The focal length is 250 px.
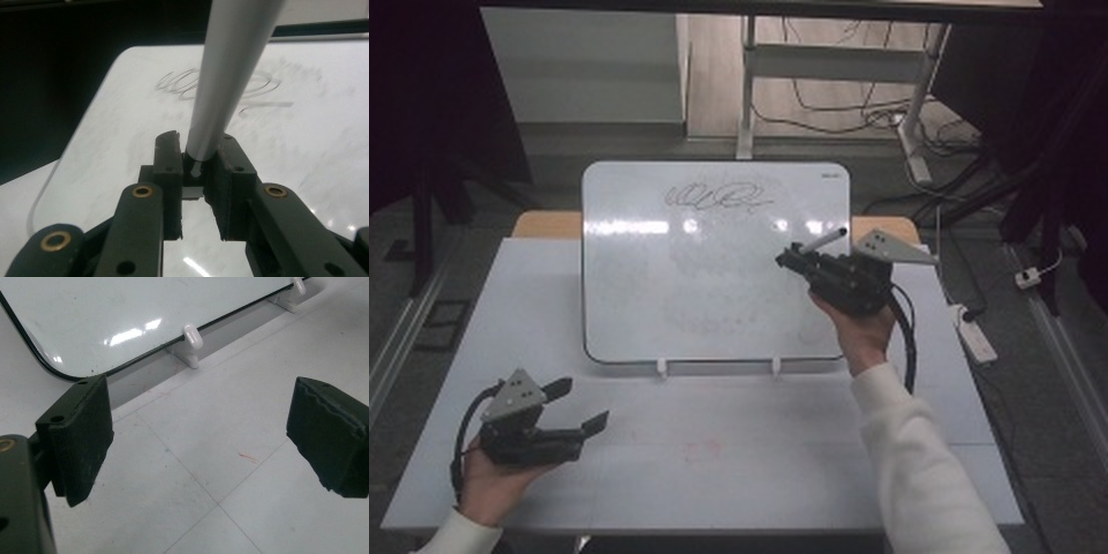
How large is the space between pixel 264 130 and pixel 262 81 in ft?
0.161

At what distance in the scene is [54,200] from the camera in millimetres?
318

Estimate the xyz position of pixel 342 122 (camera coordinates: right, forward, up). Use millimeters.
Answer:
(105, 171, 10)

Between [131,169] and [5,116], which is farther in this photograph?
[5,116]

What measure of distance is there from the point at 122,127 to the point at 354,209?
0.782 feet

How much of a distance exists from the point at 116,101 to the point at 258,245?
29.7 cm

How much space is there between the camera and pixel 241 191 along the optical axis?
0.074 meters

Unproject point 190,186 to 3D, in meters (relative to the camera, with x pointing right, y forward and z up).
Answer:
(0.002, 0.095, -0.018)

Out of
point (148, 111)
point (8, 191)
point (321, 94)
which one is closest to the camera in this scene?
point (321, 94)

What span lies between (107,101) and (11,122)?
0.920ft

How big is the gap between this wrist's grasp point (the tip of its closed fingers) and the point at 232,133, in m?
0.109

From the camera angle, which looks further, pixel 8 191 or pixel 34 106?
pixel 34 106

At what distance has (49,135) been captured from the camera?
0.549m

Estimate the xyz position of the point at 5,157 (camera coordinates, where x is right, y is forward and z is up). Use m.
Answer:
(-0.369, 0.494, -0.039)

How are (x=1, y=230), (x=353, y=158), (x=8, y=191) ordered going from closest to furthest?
1. (x=353, y=158)
2. (x=1, y=230)
3. (x=8, y=191)

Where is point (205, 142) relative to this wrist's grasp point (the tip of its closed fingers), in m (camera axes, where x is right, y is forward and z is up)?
(0.004, -0.034, 0.005)

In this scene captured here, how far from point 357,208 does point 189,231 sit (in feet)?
0.370

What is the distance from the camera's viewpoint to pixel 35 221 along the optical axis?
1.065ft

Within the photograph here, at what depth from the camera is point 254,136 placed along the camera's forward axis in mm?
202

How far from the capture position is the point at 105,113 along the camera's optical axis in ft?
1.101

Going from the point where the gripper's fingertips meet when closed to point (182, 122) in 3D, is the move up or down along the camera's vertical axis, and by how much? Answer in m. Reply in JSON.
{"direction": "up", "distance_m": 0.022}

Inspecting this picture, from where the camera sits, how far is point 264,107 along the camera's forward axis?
8.19 inches

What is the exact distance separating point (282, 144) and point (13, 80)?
1.666 ft

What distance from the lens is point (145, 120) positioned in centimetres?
28.3

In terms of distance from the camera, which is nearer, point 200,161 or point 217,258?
point 200,161

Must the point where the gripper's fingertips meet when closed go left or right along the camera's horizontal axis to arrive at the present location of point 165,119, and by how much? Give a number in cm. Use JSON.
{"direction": "left", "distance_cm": 2.3}

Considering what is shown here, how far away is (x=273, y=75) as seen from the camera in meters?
0.217
